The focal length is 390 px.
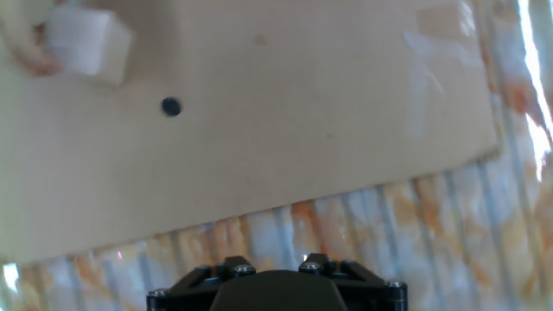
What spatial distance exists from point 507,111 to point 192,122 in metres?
0.361

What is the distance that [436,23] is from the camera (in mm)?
440

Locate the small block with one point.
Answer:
(84, 43)

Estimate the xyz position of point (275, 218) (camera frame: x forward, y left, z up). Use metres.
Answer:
(0.448, 0.005, -0.066)

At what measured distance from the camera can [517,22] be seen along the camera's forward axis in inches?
17.65

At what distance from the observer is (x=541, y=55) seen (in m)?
0.449

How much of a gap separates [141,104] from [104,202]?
11.7 cm

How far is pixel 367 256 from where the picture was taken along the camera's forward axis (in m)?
0.450

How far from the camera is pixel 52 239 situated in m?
0.440

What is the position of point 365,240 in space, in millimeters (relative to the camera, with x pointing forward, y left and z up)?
(450, -98, -91)

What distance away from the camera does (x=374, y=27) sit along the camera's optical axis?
1.440ft

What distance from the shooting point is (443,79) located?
442 millimetres

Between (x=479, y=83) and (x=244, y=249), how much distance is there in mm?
327

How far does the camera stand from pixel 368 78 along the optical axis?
440 mm

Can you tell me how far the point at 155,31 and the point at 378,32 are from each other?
0.250 metres
